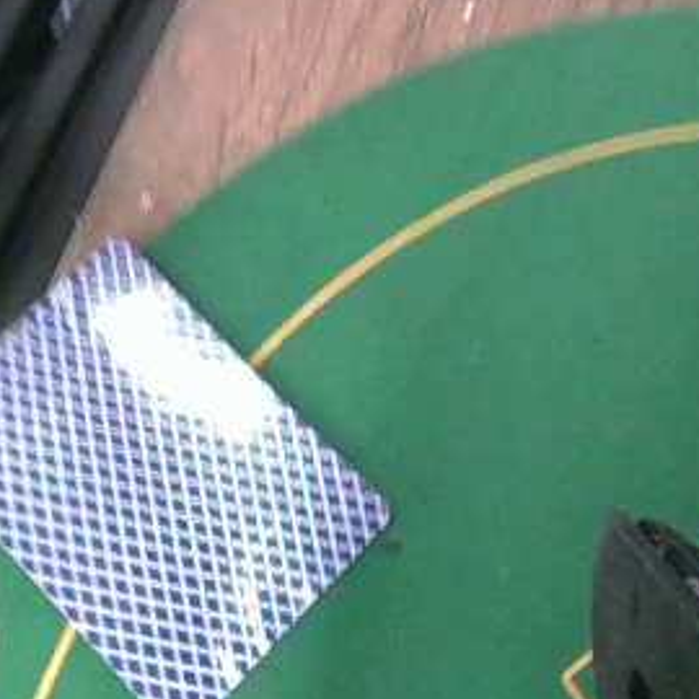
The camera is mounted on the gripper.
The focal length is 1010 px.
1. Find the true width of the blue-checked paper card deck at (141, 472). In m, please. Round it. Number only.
0.06
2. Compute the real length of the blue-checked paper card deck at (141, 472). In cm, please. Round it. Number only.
9
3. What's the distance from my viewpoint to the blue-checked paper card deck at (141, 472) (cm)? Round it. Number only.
21
